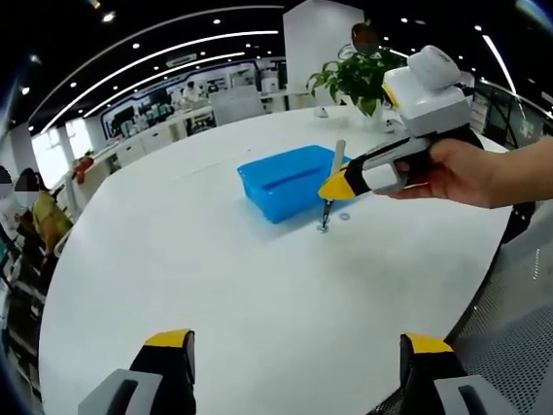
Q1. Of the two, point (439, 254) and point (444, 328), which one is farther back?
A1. Point (439, 254).

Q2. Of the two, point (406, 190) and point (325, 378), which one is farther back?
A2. Point (406, 190).

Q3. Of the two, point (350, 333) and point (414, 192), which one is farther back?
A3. Point (414, 192).

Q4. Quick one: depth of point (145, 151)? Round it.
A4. 214 cm.

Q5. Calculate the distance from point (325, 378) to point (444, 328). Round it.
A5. 13 cm.

